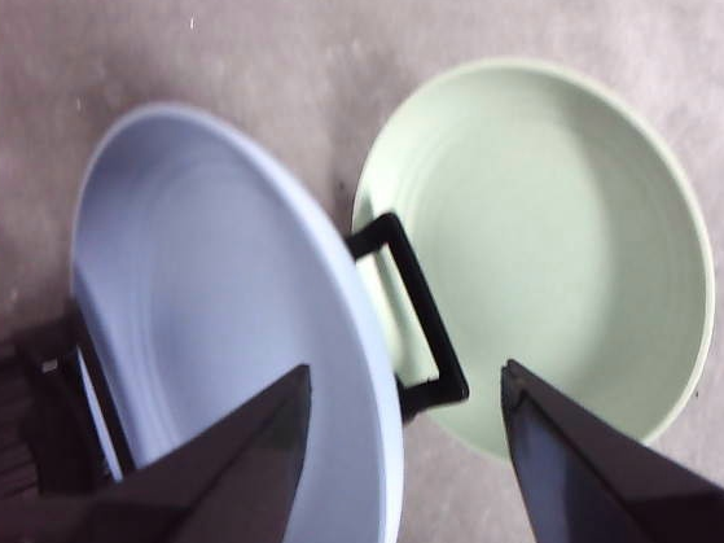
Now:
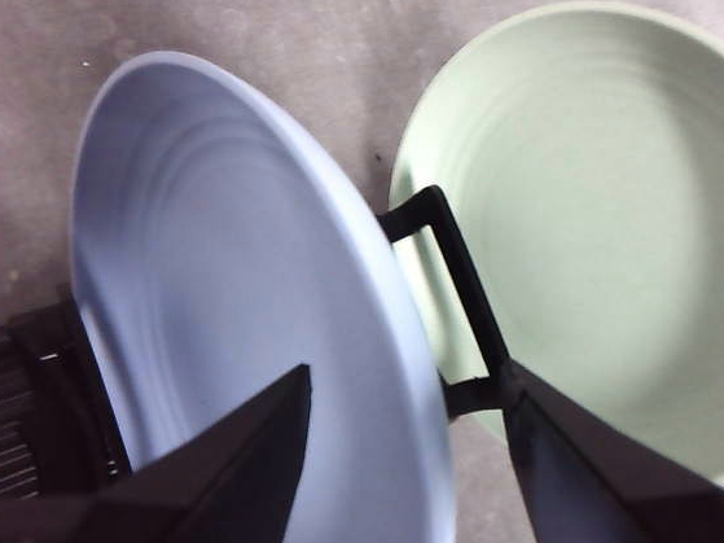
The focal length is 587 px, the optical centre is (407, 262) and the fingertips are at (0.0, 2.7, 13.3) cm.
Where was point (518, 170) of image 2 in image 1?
[462, 198]
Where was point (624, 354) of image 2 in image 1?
[552, 352]
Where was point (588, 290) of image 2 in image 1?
[521, 299]
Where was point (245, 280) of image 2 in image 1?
[230, 292]
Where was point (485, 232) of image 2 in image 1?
[435, 252]
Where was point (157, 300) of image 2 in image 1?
[148, 314]
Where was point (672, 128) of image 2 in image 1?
[584, 163]
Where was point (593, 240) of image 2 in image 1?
[524, 257]
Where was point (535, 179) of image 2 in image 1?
[476, 205]
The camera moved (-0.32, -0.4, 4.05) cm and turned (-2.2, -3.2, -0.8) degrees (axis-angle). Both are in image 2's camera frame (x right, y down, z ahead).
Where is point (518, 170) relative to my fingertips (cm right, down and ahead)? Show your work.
In image 1: (462, 198)
Lens distortion: small
Without the rotation = (462, 198) rotated by (2.2, 3.2, 0.8) degrees = (497, 176)
Parallax in x = 497 − 518 = -21 px
Pixels from centre = 497 − 407 = 90 px
Depth = (focal length × move right − pixels from centre × move ahead) ÷ parallax = (587 × (-0.32) − 90 × 4.05) ÷ (-21) = (-187.84 − 364.5) ÷ (-21) = -552.34 ÷ (-21) = 26.3 cm
Right of the camera = (x − centre x) × depth ÷ focal length = (518 − 407) × 26.3 ÷ 587 = 5.0 cm
Down from the camera = (y − centre y) × depth ÷ focal length = (170 − 262) × 26.3 ÷ 587 = -4.1 cm
From the fingertips = (right, down, depth) − fingertips = (5.0, -4.1, 26.3) − (0.0, 2.7, 13.3) = (5.0, -6.8, 13.0) cm
Between the fingers? no
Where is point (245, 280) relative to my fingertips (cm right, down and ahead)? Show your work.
In image 1: (230, 292)
Lens distortion: small
Without the rotation = (230, 292) rotated by (2.2, 3.2, 0.8) degrees = (265, 267)
Parallax in x = 265 − 245 = 20 px
Pixels from centre = 265 − 407 = -142 px
Depth = (focal length × move right − pixels from centre × move ahead) ÷ parallax = (587 × (-0.32) − (-142) × 4.05) ÷ 20 = (-187.84 − (-575.1)) ÷ 20 = 387.26 ÷ 20 = 19.4 cm
Right of the camera = (x − centre x) × depth ÷ focal length = (245 − 407) × 19.4 ÷ 587 = -5.4 cm
Down from the camera = (y − centre y) × depth ÷ focal length = (280 − 262) × 19.4 ÷ 587 = 0.6 cm
From the fingertips = (right, down, depth) − fingertips = (-5.4, 0.6, 19.4) − (0.0, 2.7, 13.3) = (-5.4, -2.1, 6.1) cm
Between the fingers? no
